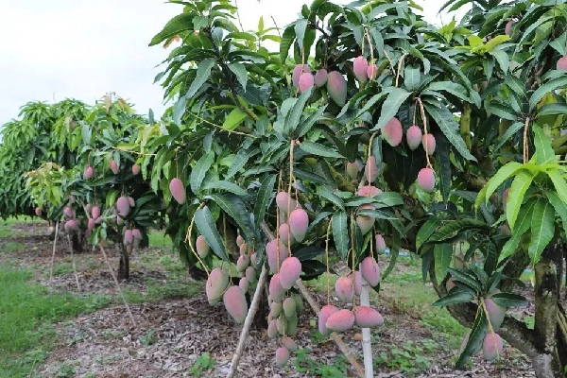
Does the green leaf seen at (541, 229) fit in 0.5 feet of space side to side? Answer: yep
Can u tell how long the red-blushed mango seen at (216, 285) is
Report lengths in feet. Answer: approximately 0.4 feet
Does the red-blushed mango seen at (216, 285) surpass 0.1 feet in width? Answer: yep
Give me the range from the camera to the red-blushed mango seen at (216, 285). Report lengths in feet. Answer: approximately 8.6 feet
